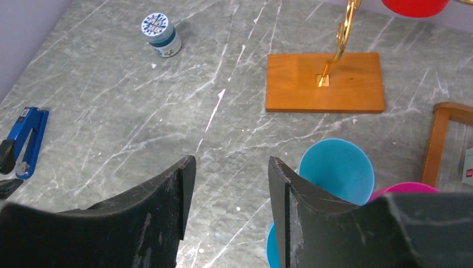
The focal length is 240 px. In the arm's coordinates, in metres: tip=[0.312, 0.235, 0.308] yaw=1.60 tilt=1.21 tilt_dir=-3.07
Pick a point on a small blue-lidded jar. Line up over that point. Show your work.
Small blue-lidded jar: pixel (158, 30)
Going straight down, the gripper lands at: (259, 198)
Gap right in the picture: about -0.189 m
Gap up in the picture: about 0.323 m
Picture right, in the arm's axes = (cos(yaw), sin(yaw)) = (cos(1.60), sin(1.60)) = (-0.029, 1.000)
Picture up, in the arm's axes = (-sin(yaw), cos(yaw)) = (-1.000, -0.029)
Move = gap right * picture right + gap up * picture up = -0.189 * (-0.029, 1.000) + 0.323 * (-1.000, -0.029) = (-0.318, -0.198) m
Goal = tip + move = (0.312, 0.235) + (-0.318, -0.198) = (-0.006, 0.037) m
Length of the move = sqrt((-0.318)^2 + (-0.198)^2) = 0.375 m
Lined up before moving (within 0.02 m)? 0.375 >= 0.02, so no
